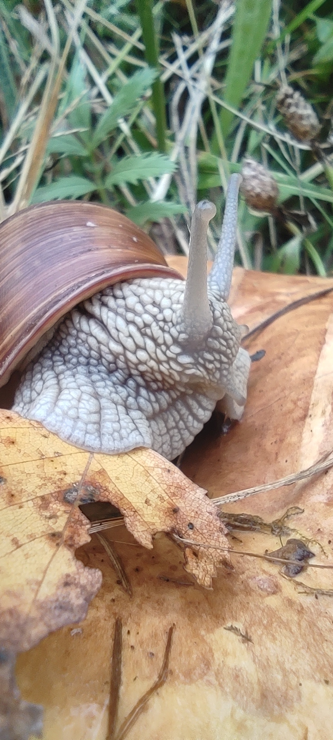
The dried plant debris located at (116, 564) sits 8.1 cm from the camera.
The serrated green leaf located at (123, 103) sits 15.7 cm from the camera.
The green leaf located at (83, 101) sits 16.3 cm from the camera.
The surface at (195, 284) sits 9.9 cm from the camera.
